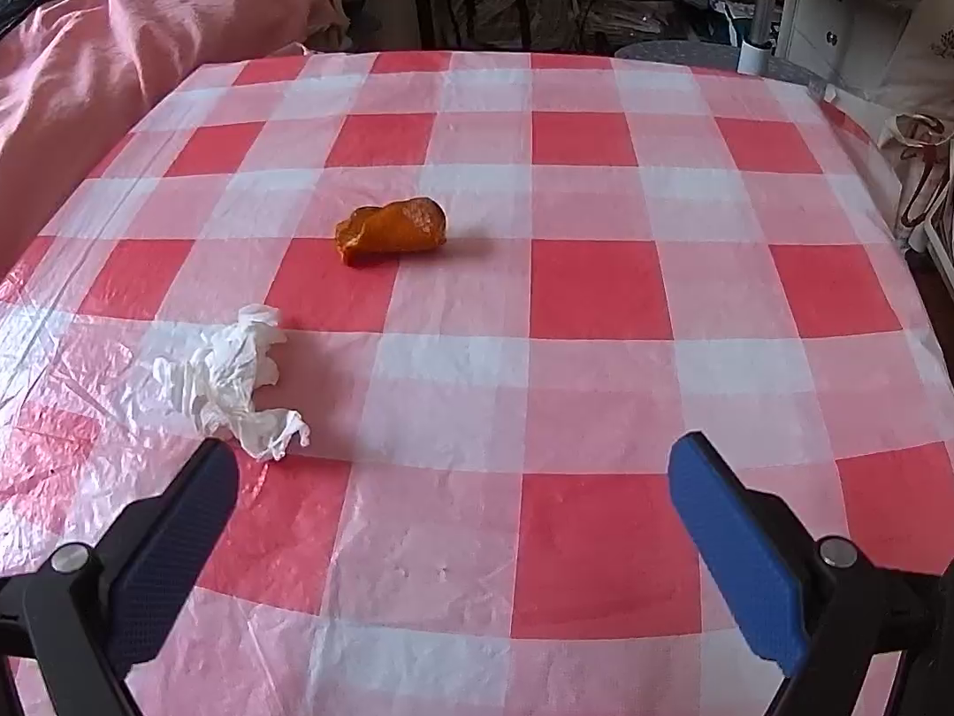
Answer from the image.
Question: Using column numbers that increase to the right, is the column of the orange peel the smaller number compared with the white crumpled tissue?
Answer: No

Question: If a spotlight crossed the photo starting at the right edge, would it light the white crumpled tissue after or before lighting the centre?
Answer: After

